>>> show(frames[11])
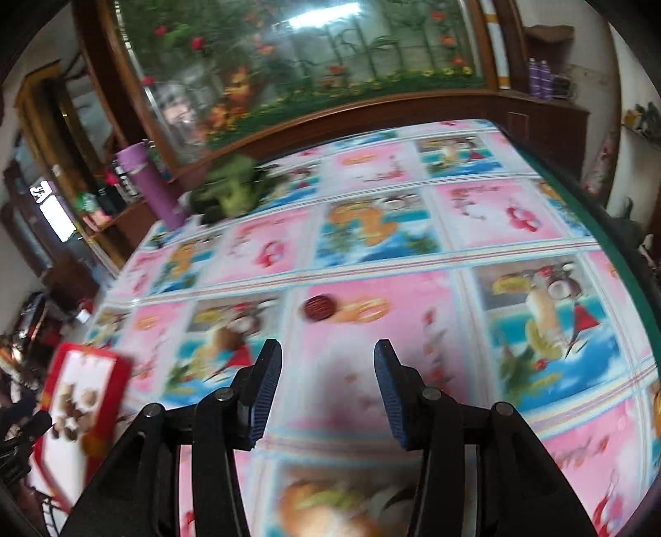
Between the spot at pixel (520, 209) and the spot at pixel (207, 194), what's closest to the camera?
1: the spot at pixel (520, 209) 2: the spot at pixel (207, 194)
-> 1: the spot at pixel (520, 209)
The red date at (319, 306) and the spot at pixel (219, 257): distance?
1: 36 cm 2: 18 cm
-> 2: 18 cm
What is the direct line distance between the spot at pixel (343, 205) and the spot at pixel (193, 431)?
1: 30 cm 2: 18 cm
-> 1: 30 cm
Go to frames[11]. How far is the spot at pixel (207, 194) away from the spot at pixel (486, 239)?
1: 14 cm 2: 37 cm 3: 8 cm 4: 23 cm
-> 2: 37 cm
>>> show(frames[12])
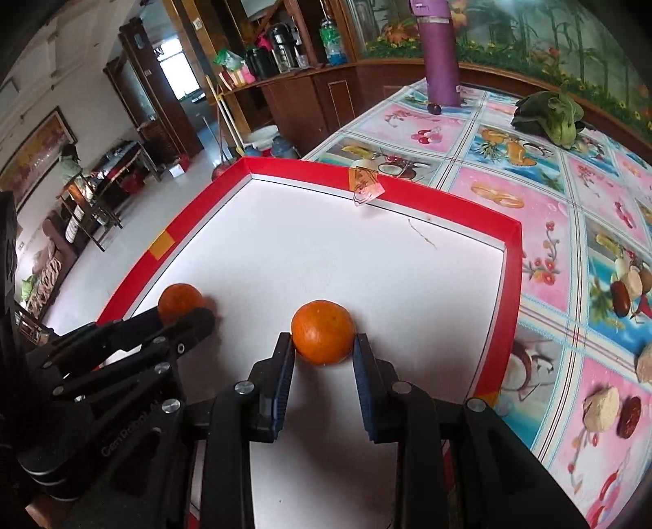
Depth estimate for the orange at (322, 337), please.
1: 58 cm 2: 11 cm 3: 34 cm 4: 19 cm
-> 2: 11 cm
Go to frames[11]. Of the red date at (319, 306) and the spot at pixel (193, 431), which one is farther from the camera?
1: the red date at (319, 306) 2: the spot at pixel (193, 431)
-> 1: the red date at (319, 306)
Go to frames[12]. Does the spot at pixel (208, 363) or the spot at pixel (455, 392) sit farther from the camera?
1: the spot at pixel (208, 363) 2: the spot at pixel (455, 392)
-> 1: the spot at pixel (208, 363)
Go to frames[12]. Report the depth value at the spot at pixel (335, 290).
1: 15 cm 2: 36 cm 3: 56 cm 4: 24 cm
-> 1: 15 cm
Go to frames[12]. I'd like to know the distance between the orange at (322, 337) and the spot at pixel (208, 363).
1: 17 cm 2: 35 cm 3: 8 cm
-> 3: 8 cm
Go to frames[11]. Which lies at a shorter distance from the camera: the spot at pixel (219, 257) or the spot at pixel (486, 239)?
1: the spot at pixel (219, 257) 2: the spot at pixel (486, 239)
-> 2: the spot at pixel (486, 239)
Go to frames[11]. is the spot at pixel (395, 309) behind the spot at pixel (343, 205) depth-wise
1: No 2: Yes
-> 1: No
